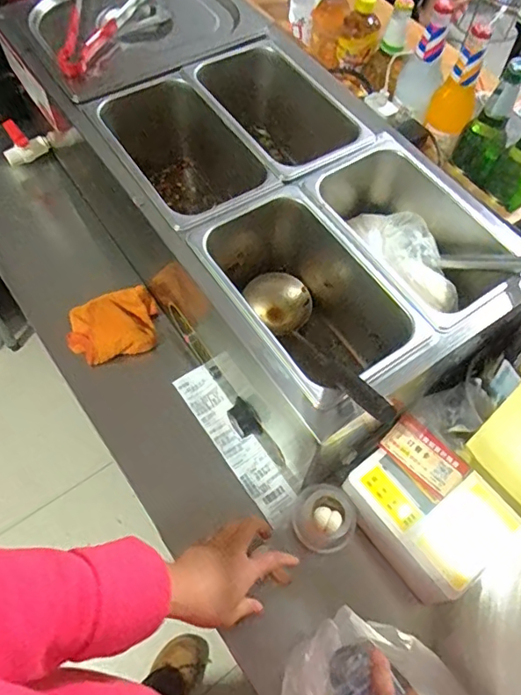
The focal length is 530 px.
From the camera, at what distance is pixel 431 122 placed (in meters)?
0.781

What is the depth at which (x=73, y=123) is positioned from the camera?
972 millimetres

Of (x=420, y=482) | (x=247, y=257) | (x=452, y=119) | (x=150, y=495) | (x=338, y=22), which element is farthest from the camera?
(x=150, y=495)

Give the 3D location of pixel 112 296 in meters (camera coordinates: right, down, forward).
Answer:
(-0.227, -0.079, 0.815)

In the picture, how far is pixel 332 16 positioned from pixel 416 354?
2.140 feet

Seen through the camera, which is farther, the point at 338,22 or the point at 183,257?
the point at 338,22

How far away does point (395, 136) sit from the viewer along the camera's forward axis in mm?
731

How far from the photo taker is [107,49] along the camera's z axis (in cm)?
78.3

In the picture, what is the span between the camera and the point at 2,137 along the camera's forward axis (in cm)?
108.3

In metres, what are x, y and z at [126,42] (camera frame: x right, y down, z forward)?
(-0.209, -0.476, 0.815)

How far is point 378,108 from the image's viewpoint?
0.758m

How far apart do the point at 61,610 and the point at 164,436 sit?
83.1cm

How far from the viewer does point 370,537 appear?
2.281 feet

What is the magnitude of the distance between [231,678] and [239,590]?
883mm

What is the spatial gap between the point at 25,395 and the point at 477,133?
1633 millimetres

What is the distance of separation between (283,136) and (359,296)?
379 millimetres

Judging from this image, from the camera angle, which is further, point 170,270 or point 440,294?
point 170,270

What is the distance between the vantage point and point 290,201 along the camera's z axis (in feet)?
2.105

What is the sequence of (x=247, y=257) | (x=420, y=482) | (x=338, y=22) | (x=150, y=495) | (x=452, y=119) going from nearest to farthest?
(x=420, y=482) < (x=247, y=257) < (x=452, y=119) < (x=338, y=22) < (x=150, y=495)

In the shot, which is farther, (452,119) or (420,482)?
(452,119)

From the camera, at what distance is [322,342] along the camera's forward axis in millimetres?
698

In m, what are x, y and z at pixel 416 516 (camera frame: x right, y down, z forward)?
(0.173, 0.187, 0.586)

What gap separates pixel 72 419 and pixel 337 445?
1.578 meters
